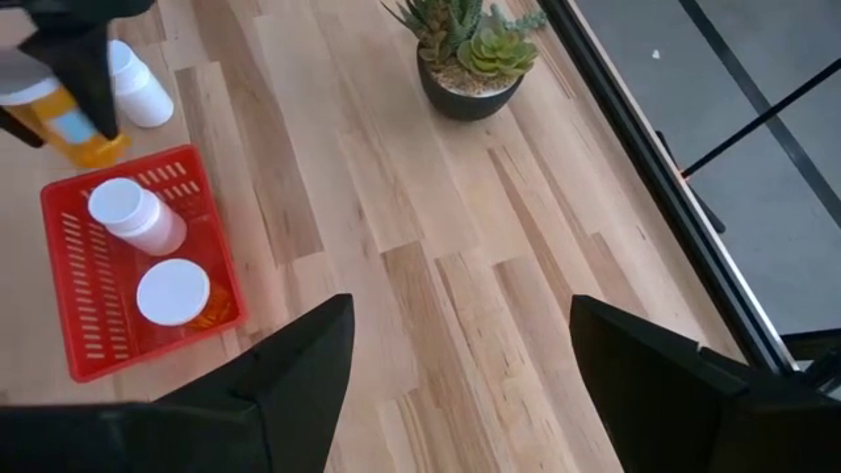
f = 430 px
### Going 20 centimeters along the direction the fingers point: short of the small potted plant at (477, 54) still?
Yes.

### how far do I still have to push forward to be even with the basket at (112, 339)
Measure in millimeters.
Looks like 171 millimeters.

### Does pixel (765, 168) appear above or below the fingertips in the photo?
Pixel (765, 168) appears above the fingertips in the photo.

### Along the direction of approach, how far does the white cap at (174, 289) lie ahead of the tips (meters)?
0.160 meters from the fingertips.

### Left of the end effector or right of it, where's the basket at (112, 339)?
Easy: left.

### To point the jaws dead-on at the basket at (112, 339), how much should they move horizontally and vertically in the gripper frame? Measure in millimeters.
The alignment correction needed for the basket at (112, 339) in the tool frame is 244 millimeters left and 125 millimeters down.

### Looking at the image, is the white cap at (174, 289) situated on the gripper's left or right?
Left, as far as I can tell.

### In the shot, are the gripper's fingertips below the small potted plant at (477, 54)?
Yes.

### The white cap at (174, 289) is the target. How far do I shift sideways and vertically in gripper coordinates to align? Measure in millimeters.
Aligning the claw with the white cap at (174, 289) in the gripper frame takes 182 millimeters left and 78 millimeters down.

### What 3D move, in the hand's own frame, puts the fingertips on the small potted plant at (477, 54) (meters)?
In the end effector's own frame, reaching the small potted plant at (477, 54) takes a move of 0.033 meters right, 0.075 meters up and 0.306 meters forward.

